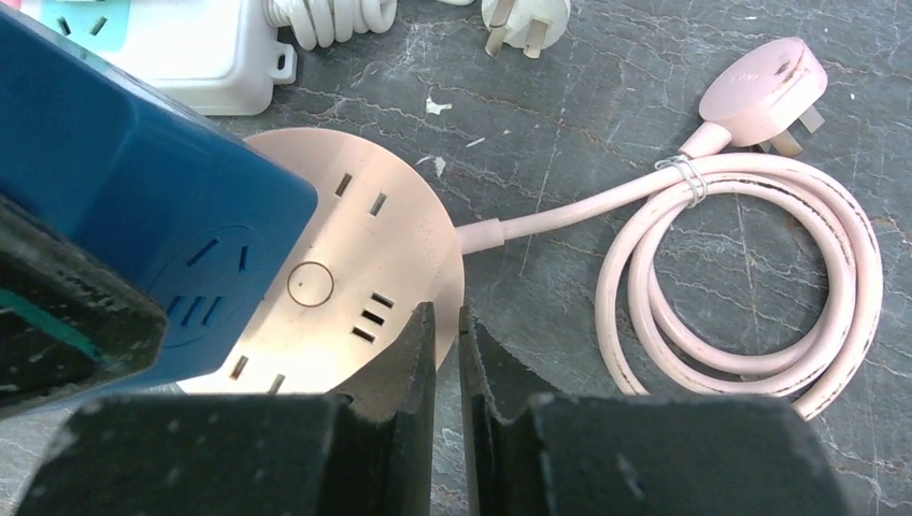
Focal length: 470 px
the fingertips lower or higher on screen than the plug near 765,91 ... lower
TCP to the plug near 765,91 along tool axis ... 6.8cm
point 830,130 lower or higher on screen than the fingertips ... higher
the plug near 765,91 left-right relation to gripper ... right
